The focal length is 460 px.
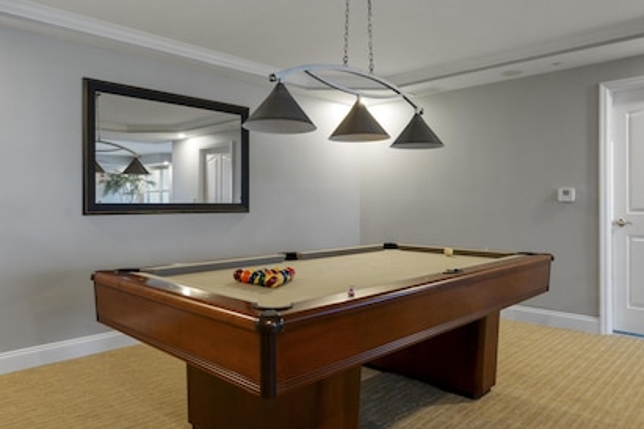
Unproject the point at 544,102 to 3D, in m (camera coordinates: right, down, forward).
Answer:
(2.00, -1.01, 4.10)

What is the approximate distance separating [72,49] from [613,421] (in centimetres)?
406

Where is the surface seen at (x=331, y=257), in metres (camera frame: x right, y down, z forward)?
(0.06, 0.29, 3.08)

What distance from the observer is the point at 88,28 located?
3156mm

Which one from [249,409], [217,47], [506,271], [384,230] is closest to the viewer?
[249,409]

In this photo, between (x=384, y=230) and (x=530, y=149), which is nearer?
(x=530, y=149)

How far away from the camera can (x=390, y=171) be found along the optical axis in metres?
5.26

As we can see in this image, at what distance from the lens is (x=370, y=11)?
9.91ft

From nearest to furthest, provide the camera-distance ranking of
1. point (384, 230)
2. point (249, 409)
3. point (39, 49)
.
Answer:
point (249, 409), point (39, 49), point (384, 230)

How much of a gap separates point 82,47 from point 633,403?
4.20m

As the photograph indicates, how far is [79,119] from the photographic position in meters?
3.34

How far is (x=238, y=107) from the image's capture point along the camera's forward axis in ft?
13.9

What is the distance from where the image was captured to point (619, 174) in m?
3.82

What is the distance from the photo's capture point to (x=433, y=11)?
3024mm

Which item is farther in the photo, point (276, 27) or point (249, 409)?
point (276, 27)

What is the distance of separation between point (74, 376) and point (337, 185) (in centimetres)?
317

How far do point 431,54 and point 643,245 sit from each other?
2.34m

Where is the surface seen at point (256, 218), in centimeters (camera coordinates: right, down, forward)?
(-63, 4, 443)

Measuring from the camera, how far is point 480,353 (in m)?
2.60

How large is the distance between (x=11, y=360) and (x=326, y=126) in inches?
138

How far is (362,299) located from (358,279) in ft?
2.11

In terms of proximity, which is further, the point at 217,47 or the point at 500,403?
the point at 217,47

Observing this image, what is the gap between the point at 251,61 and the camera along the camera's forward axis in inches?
161
